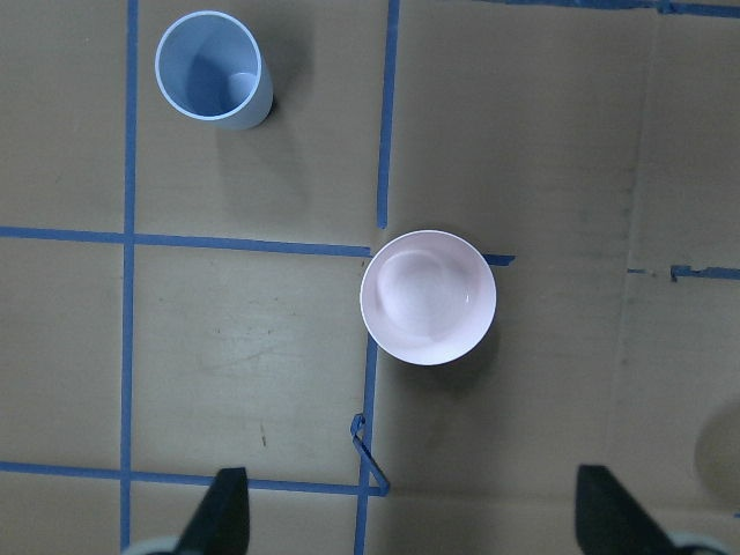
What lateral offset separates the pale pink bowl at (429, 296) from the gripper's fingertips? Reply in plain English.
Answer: Probably 4.1 cm to the right.
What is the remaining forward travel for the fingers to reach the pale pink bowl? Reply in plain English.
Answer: 35.3 cm or so.
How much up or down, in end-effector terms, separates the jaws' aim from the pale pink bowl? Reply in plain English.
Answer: The pale pink bowl is 0.4 cm up.
